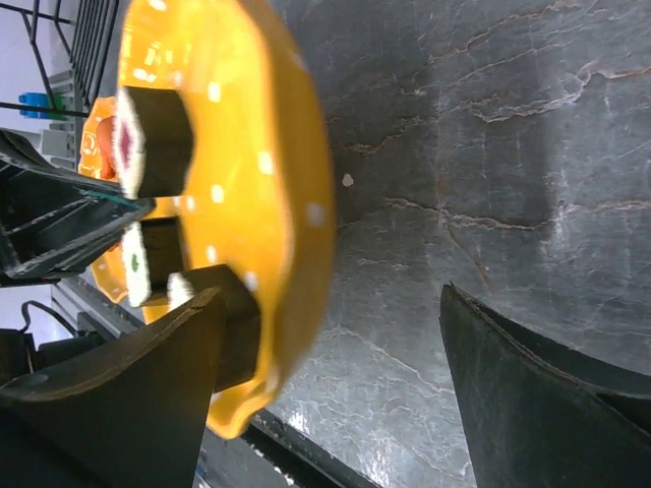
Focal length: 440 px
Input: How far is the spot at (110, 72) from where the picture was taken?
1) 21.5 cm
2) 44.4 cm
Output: 2) 44.4 cm
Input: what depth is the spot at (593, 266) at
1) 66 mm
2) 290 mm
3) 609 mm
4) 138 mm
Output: 4) 138 mm
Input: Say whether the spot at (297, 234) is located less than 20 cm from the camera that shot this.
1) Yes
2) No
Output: 1) Yes
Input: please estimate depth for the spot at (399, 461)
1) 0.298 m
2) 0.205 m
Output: 2) 0.205 m
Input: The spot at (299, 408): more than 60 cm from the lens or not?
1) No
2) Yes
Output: 1) No
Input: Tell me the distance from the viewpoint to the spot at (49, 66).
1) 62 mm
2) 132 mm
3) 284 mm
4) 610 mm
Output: 4) 610 mm
